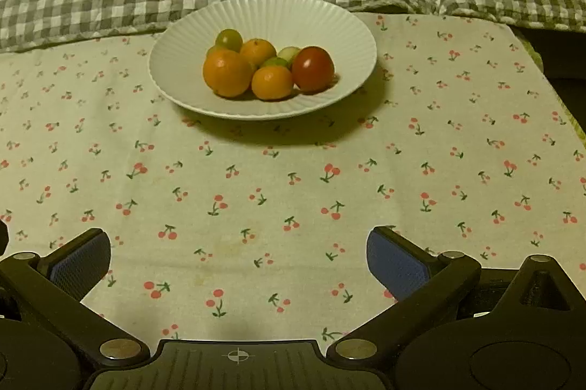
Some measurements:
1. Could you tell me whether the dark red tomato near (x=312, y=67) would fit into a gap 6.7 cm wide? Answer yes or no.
Yes.
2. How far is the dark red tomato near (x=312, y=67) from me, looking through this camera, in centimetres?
32
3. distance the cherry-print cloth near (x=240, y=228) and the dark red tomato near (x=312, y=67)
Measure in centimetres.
14
